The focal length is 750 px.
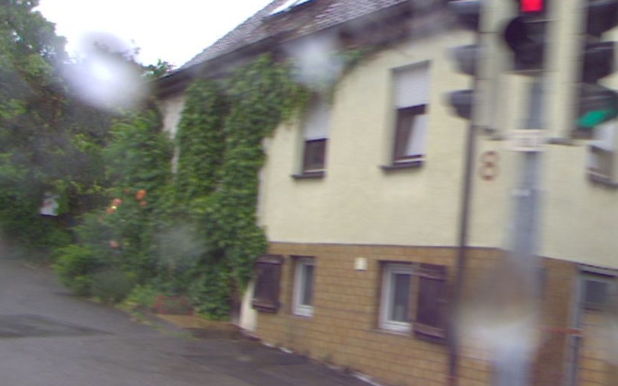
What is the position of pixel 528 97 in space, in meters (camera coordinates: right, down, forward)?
(1.29, -0.54, 4.35)

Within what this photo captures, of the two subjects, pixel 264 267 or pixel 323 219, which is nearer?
pixel 323 219

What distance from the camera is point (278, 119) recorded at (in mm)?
11406

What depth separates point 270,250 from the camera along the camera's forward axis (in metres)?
11.3

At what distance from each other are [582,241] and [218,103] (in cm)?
683

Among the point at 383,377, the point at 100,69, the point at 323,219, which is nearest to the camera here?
the point at 383,377

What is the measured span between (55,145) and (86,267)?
20.6ft

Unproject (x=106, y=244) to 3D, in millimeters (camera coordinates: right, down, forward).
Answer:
(-3781, 979, 15158)

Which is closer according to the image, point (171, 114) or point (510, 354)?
point (510, 354)

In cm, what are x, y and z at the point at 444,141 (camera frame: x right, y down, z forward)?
(153, -56, 844)

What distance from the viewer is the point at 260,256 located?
37.1ft

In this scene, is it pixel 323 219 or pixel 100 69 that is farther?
pixel 100 69

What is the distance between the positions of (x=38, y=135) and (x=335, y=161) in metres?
11.1

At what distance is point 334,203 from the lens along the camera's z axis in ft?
33.1

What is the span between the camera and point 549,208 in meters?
7.99

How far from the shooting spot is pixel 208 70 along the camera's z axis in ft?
44.0

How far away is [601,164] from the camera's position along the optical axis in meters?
8.98

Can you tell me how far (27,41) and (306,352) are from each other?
3148 cm

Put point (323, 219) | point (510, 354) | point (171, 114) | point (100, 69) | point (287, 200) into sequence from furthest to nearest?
point (100, 69) > point (171, 114) > point (287, 200) > point (323, 219) > point (510, 354)

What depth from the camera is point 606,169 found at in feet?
29.1

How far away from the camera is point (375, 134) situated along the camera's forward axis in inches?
375

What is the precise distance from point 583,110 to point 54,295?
1220 cm

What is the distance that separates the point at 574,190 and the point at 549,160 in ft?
1.72
